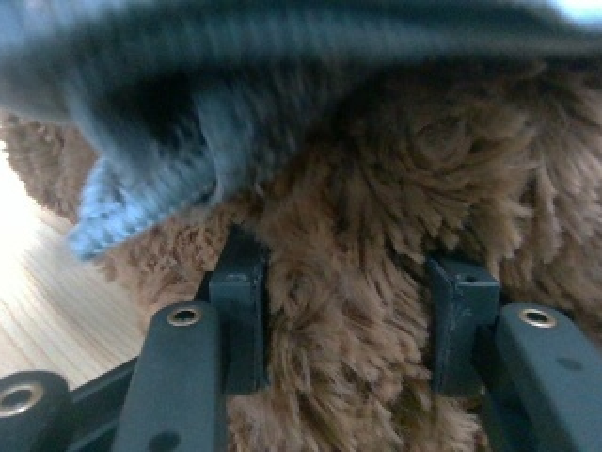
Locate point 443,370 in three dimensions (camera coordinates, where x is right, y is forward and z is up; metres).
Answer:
(0.027, 0.078, -0.027)

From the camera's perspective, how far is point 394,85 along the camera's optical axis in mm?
78

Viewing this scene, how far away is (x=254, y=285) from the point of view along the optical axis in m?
0.07

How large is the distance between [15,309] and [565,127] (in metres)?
0.22

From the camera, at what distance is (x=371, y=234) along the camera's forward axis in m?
0.08

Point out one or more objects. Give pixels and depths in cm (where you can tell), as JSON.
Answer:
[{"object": "grey cloth", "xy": [185, 93]}, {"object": "brown fur", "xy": [467, 170], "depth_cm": 8.0}]

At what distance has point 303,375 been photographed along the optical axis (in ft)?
0.26

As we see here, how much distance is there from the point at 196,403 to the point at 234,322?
0.02m

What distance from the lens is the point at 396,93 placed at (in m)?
0.08

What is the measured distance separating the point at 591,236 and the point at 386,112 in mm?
48

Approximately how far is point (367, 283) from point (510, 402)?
0.03 metres

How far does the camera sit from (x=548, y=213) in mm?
80

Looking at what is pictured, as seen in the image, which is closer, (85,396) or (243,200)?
(85,396)

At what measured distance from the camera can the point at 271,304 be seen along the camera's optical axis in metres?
0.08

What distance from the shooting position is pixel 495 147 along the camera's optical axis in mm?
78

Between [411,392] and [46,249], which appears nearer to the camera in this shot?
[411,392]

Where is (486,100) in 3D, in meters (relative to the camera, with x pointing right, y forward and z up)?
(0.035, 0.077, 0.024)
